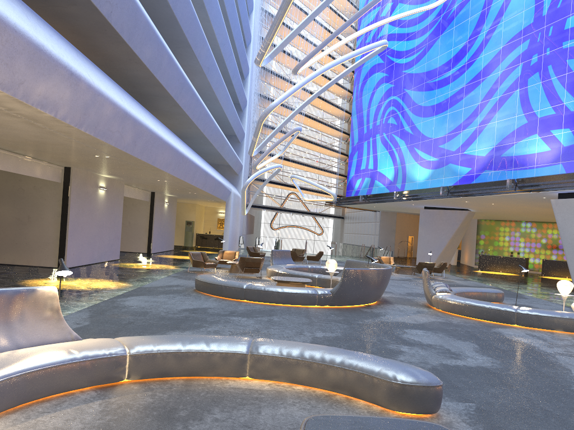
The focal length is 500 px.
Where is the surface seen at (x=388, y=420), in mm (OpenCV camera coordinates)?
(778, 1445, 3798)

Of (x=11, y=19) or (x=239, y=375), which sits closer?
(x=239, y=375)

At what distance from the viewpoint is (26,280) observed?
13271mm

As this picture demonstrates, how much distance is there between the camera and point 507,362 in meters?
7.62

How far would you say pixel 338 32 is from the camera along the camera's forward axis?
22.1 metres

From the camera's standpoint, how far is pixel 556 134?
2165 centimetres

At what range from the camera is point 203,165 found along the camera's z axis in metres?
22.1

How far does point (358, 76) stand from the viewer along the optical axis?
41.8m

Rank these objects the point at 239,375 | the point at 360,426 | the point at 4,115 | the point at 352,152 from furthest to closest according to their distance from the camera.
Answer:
the point at 352,152, the point at 4,115, the point at 239,375, the point at 360,426

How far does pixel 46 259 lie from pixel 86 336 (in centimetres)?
1063

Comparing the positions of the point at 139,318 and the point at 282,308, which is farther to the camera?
the point at 282,308

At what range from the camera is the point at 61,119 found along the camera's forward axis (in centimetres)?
873

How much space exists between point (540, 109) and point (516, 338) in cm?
1659

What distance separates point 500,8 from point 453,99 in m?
5.24

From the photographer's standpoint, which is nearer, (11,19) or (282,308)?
(11,19)

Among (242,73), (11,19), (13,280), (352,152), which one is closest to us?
(11,19)

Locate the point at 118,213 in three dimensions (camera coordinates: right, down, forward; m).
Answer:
(-7.34, -0.80, 21.64)

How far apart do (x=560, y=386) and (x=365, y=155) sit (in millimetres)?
34155

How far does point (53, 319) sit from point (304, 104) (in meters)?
25.2

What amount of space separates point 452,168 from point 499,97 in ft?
15.8

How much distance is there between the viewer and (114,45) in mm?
14180

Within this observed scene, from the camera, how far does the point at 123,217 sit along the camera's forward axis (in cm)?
2757

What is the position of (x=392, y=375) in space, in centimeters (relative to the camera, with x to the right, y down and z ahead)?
(107, 147, 508)
